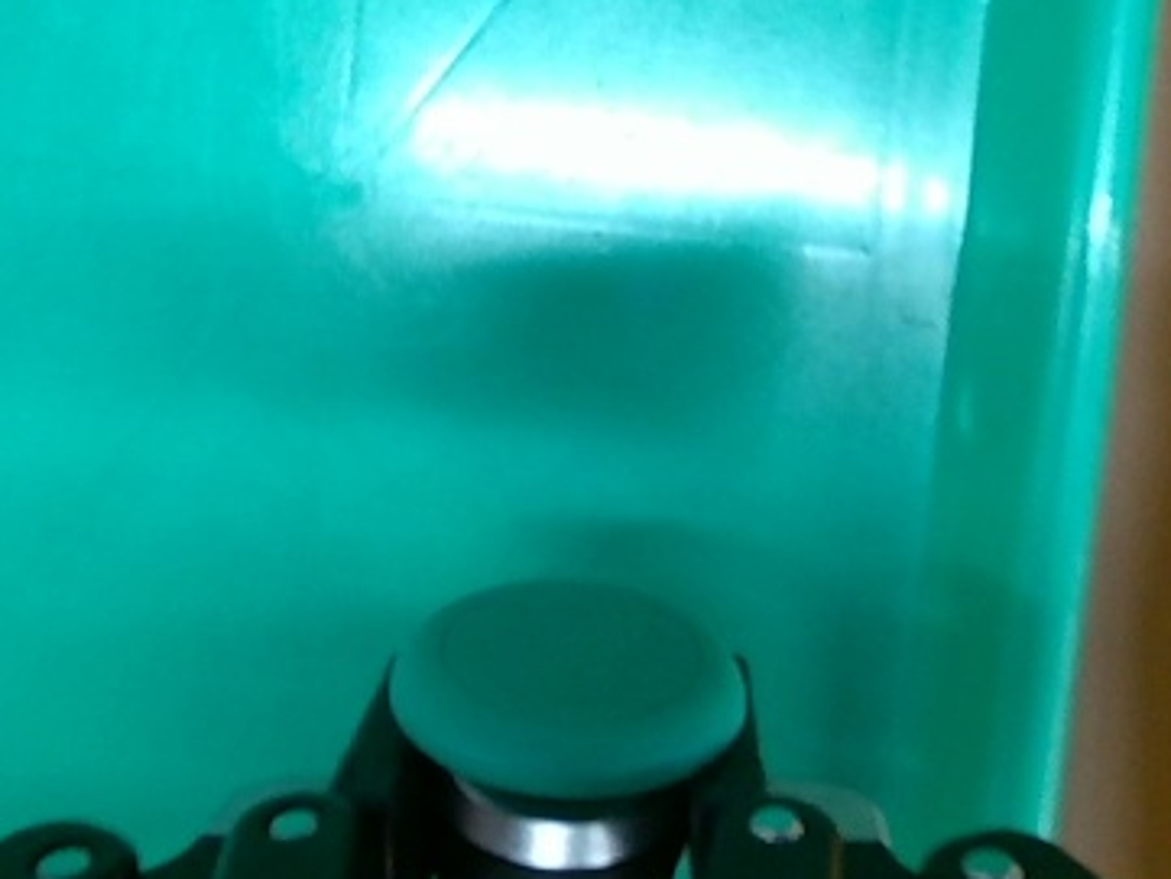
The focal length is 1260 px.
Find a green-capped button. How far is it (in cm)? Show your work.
Pixel: (572, 692)
Opposite edges: (390, 690), (741, 690)
Size in pixels = 741 − 390 = 351 px
Physical size ≈ 3.7 cm
Distance = focal length × physical size ÷ size in pixels = 1260 × 3.7 ÷ 351 = 13.3 cm
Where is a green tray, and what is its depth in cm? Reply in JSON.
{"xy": [364, 60], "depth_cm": 21.6}
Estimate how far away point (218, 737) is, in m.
0.22
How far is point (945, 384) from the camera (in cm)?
21.5
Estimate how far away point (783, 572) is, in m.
0.22
